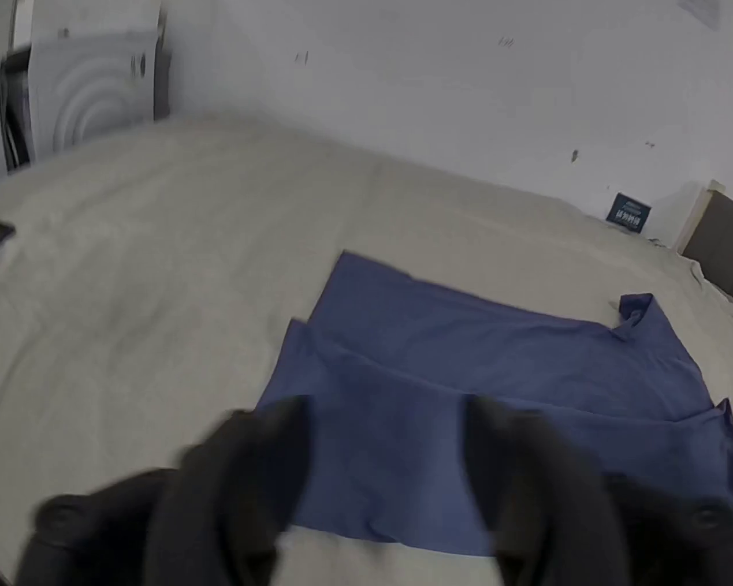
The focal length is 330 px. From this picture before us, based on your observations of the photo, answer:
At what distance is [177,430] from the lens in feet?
0.752

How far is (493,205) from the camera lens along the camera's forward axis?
0.760 m

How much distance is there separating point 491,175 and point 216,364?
1013 millimetres

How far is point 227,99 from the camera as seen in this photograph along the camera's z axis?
40.77 inches

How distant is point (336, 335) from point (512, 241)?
44.5 centimetres

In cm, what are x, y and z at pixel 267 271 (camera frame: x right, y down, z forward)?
(-12.4, -2.6, 39.7)

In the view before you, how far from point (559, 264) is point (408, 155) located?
0.661 meters

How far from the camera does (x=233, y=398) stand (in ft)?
0.869

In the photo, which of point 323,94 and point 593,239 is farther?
point 323,94

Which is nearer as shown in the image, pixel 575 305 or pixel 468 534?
pixel 468 534

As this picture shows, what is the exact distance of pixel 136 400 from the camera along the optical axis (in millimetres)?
235

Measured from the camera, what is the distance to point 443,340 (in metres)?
0.363

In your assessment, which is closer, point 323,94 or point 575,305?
point 575,305

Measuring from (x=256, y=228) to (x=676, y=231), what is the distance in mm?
1468

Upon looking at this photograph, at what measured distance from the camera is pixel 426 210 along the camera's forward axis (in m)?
0.638

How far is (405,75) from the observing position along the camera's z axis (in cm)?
87.2

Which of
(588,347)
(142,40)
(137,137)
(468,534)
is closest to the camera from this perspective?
(468,534)

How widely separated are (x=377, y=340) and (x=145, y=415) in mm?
238

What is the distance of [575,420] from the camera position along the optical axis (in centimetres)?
29.7

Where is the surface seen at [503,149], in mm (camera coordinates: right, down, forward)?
(447, -463, 936)

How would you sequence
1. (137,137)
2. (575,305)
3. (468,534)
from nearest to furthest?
(468,534) < (575,305) < (137,137)

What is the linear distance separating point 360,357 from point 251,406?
0.382ft

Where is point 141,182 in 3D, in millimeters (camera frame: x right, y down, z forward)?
(-430, -195, 504)
